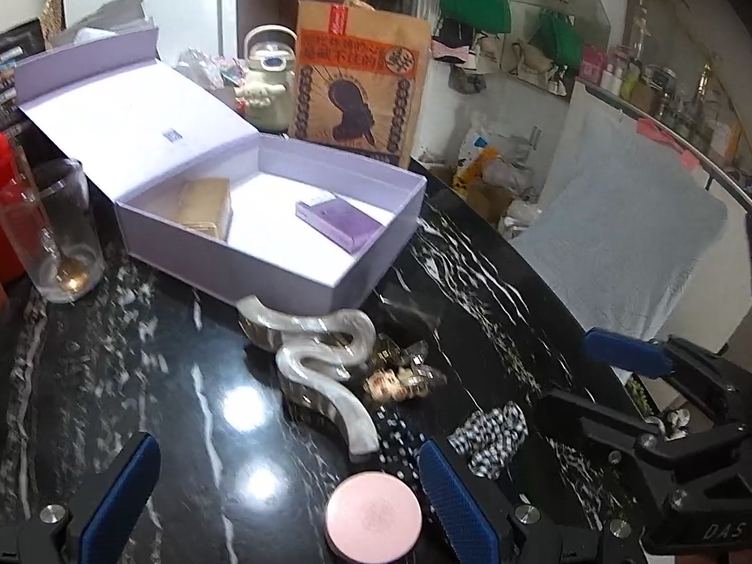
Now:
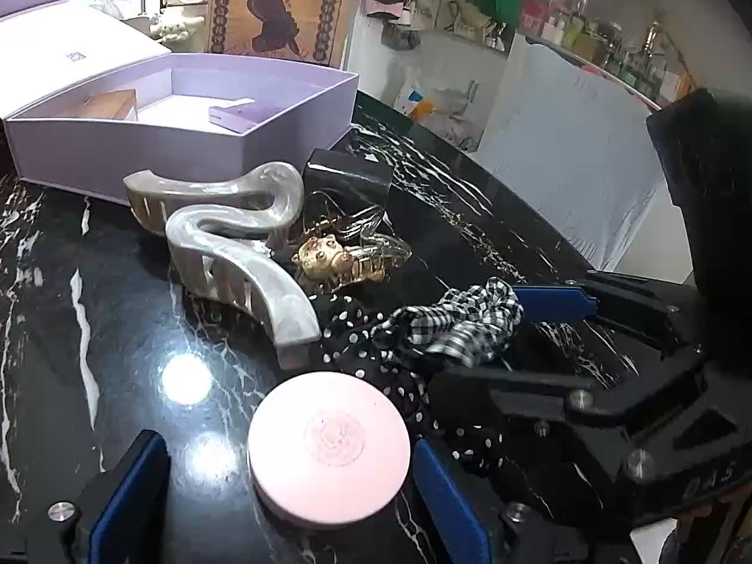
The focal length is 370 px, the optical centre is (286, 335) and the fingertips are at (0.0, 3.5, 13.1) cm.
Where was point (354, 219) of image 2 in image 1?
[408, 352]
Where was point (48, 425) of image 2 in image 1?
[183, 485]
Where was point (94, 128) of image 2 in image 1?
[202, 242]
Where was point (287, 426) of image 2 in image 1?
[350, 504]
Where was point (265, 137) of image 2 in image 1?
[348, 283]
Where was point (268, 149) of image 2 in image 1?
[350, 291]
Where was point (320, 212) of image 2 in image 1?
[383, 348]
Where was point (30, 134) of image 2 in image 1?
[140, 223]
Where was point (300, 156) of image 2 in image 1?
[373, 283]
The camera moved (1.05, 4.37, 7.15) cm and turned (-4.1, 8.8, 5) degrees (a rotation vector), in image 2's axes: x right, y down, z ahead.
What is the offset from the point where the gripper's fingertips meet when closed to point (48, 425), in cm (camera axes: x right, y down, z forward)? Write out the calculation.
Match in image 1: (183, 485)
Lens distortion: too large to triangulate
Estimated depth ≈ 11.9 cm
Right of the camera ≈ -9.3 cm
Down from the camera ≈ 3.5 cm
Offset = (right, down, depth) − fingertips = (-9.3, 3.5, 11.9) − (0.0, 3.5, 13.1) = (-9.3, 0.0, -1.2) cm
Between the fingers? no
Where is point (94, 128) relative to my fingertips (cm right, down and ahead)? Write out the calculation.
Match in image 1: (202, 242)
Lens distortion: too large to triangulate
Estimated depth ≈ 17.0 cm
Right of the camera ≈ -11.3 cm
Down from the camera ≈ -12.1 cm
Offset = (right, down, depth) − fingertips = (-11.3, -12.1, 17.0) − (0.0, 3.5, 13.1) = (-11.3, -15.6, 3.9) cm
Between the fingers? no
